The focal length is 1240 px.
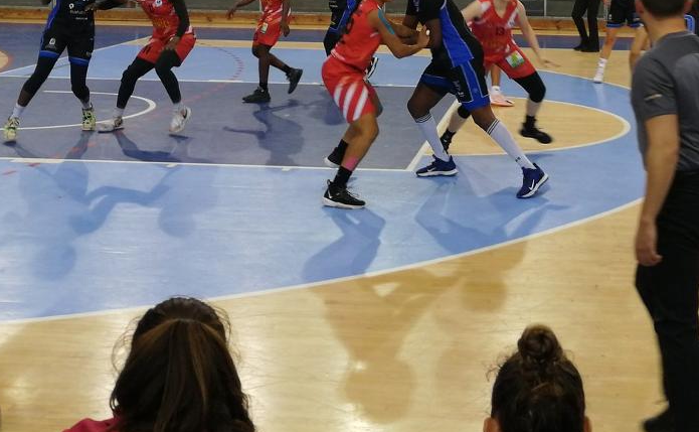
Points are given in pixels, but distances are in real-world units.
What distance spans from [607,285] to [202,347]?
516cm

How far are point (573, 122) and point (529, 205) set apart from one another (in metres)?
4.02

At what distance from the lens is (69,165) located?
417 inches

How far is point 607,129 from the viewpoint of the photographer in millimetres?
12709

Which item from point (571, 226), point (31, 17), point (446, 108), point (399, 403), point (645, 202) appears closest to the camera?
point (645, 202)

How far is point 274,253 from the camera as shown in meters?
7.92

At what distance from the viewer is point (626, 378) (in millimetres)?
5769

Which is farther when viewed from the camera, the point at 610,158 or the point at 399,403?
the point at 610,158

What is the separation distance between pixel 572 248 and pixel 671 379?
346 cm

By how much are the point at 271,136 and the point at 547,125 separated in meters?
2.94

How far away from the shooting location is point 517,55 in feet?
36.4

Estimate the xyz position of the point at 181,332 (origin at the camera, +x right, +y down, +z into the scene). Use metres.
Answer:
(-0.33, 0.23, 2.43)

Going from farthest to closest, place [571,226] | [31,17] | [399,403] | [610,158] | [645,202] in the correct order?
1. [31,17]
2. [610,158]
3. [571,226]
4. [399,403]
5. [645,202]

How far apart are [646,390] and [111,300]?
2.93m

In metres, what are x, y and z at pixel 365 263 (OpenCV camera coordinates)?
(0.10, 0.29, 7.72)

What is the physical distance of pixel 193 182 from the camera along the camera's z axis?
9982 millimetres

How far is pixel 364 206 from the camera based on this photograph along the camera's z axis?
920 cm

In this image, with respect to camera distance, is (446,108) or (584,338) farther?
(446,108)

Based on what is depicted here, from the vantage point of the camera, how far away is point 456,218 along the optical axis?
8.94m

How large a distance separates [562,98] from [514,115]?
1499 mm

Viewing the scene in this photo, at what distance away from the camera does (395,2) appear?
24.4 meters

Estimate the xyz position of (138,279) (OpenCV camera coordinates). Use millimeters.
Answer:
(-1236, 370, 7274)

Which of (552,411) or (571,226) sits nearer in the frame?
(552,411)
